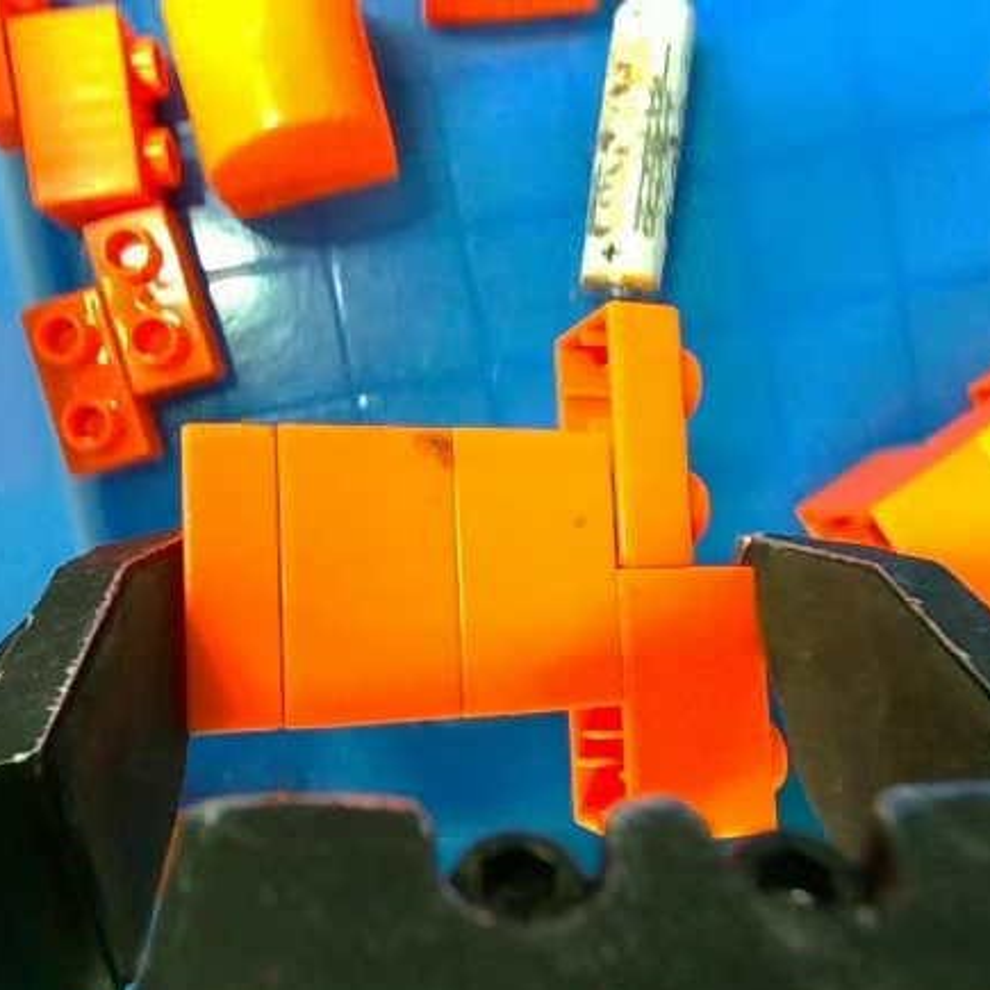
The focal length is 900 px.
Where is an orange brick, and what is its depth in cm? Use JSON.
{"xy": [228, 460], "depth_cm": 9.0}
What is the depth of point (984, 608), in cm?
7.2
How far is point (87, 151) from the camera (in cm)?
13.9
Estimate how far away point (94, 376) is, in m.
0.144
